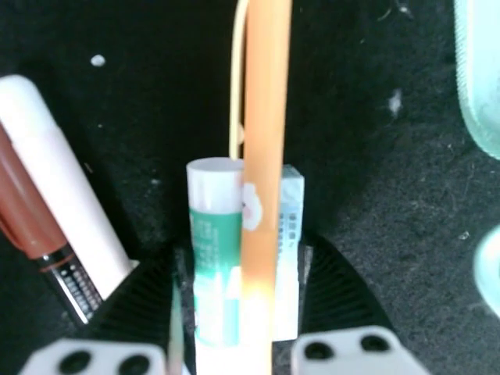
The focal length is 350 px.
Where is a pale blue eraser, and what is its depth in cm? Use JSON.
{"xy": [293, 234], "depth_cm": 12.1}
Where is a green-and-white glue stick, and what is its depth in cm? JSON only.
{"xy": [212, 258], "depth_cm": 11.3}
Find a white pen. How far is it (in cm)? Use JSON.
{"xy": [58, 187], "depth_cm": 11.4}
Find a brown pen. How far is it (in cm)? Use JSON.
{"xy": [27, 219], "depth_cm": 11.6}
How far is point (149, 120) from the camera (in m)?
0.121
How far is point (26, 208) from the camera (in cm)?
11.5
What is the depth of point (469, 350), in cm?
17.9
